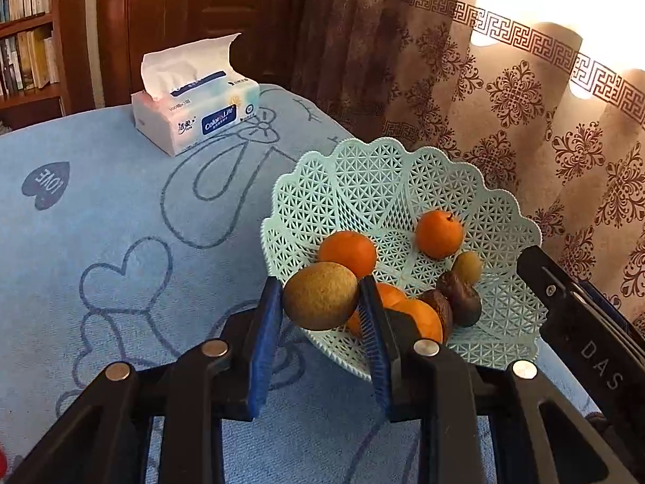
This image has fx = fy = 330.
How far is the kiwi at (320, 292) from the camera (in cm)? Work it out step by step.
Actual size ≈ 2.5 cm
Edge pixels: (320, 262), (320, 330)
Size in the image = 330 - 262 = 68 px
Distance = focal length · actual size / size in the image = 330 · 2.5 / 68 = 12.1 cm
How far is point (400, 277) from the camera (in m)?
0.244
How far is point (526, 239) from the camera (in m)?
0.232
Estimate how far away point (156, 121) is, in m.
0.304
